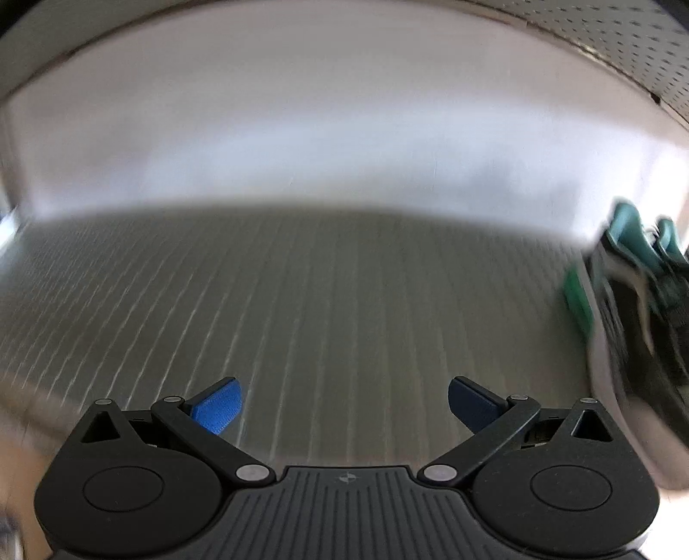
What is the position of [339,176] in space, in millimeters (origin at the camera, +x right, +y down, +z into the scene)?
(-8, -136, 340)

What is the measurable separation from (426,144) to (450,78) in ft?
0.27

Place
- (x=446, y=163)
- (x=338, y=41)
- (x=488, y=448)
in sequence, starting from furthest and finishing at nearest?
(x=446, y=163) → (x=338, y=41) → (x=488, y=448)

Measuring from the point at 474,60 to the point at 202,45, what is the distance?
0.29m

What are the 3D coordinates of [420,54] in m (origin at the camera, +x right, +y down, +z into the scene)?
(0.074, -0.245, 0.247)

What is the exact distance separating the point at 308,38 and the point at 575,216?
39.4cm

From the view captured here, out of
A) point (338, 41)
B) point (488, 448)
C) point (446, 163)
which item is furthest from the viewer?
point (446, 163)

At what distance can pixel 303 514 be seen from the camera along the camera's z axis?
0.04 meters

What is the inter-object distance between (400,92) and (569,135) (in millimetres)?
213

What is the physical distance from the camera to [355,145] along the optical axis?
0.32m

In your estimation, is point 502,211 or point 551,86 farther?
point 502,211

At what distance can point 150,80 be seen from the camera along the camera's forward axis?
25.9 cm

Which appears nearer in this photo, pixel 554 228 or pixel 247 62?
pixel 247 62

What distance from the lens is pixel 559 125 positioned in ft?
0.89

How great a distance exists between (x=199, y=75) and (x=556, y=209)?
464mm

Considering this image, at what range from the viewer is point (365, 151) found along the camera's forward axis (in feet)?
1.05

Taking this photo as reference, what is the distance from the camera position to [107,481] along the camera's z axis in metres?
0.04

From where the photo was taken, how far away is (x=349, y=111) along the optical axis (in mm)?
293

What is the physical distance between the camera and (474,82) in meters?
0.26

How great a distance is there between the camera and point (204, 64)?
0.838 ft

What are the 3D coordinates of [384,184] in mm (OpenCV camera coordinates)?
(42, -128, 343)

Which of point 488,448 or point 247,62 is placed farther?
point 247,62

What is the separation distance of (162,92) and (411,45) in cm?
28.5
